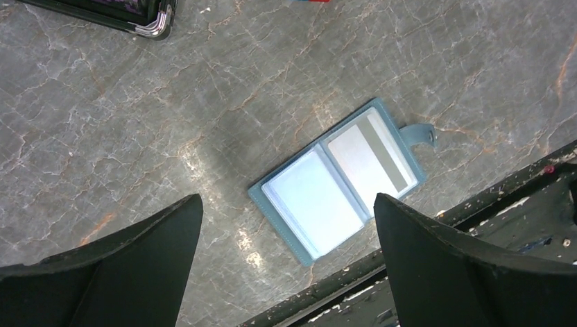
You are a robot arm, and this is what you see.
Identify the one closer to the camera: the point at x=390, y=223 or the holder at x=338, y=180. point at x=390, y=223
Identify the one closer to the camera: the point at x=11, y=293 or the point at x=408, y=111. point at x=11, y=293
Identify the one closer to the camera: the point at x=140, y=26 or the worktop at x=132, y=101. point at x=140, y=26
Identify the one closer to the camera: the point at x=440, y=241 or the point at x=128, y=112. point at x=440, y=241
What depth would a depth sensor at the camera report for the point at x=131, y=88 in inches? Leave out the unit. 10.3
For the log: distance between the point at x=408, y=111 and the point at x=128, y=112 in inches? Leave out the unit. 10.5
